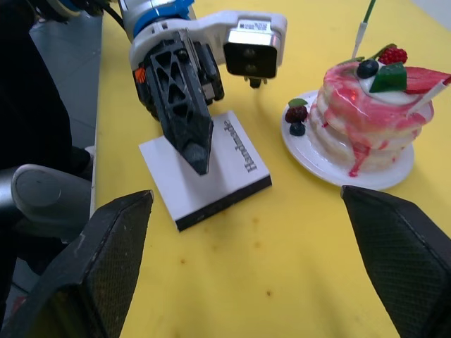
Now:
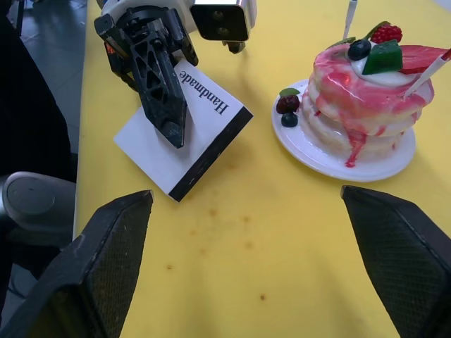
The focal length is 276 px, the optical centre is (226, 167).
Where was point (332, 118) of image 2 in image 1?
[339, 131]
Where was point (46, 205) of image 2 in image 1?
[53, 198]
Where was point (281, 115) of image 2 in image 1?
[290, 124]
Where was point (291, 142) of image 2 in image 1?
[298, 150]
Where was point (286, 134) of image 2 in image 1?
[293, 142]
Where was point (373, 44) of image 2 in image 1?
[380, 65]
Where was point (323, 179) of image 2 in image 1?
[326, 187]
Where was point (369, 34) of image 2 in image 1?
[377, 54]
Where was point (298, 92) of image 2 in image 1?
[306, 103]
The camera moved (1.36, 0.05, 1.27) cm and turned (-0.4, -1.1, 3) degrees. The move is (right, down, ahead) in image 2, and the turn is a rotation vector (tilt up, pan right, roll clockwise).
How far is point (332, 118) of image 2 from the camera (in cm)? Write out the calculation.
Same point in image 1: (339, 131)
Lens distortion: small
Without the rotation = (339, 131) rotated by (0.4, 1.1, -3) degrees = (343, 123)
Parallax in x = 343 − 332 = 11 px
Pixels from centre = 343 − 226 = 117 px
Depth = (focal length × move right − pixels from centre × move ahead) / parallax = (276 × 1.36 − 117 × 1.27) / 11 = (375.36 − 148.59) / 11 = 226.77 / 11 = 20.6 cm
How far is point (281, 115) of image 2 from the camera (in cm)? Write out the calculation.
Same point in image 1: (290, 124)
Lens distortion: small
Without the rotation = (290, 124) rotated by (0.4, 1.1, -3) degrees = (293, 118)
Parallax in x = 293 − 281 = 12 px
Pixels from centre = 293 − 226 = 67 px
Depth = (focal length × move right − pixels from centre × move ahead) / parallax = (276 × 1.36 − 67 × 1.27) / 12 = (375.36 − 85.09) / 12 = 290.27 / 12 = 24.2 cm
